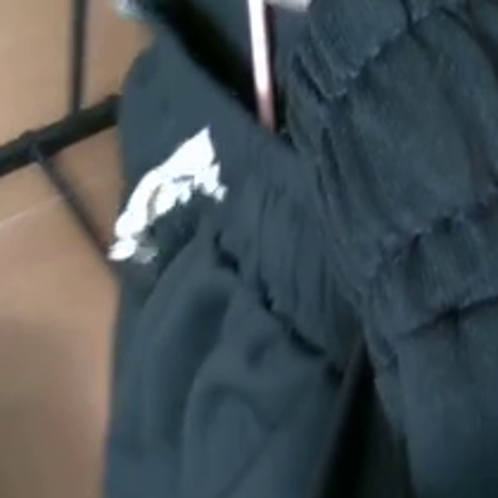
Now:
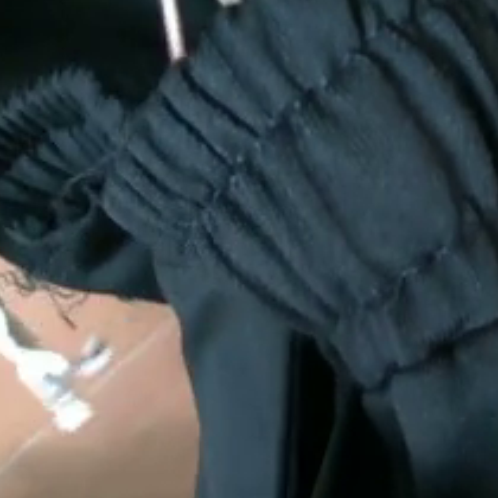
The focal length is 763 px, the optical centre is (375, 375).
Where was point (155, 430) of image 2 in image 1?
out of view
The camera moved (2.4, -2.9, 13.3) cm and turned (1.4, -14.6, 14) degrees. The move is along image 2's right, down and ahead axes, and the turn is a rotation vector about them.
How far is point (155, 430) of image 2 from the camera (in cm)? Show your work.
Match in image 1: out of view, so can't triangulate
Depth ~ 120.7 cm
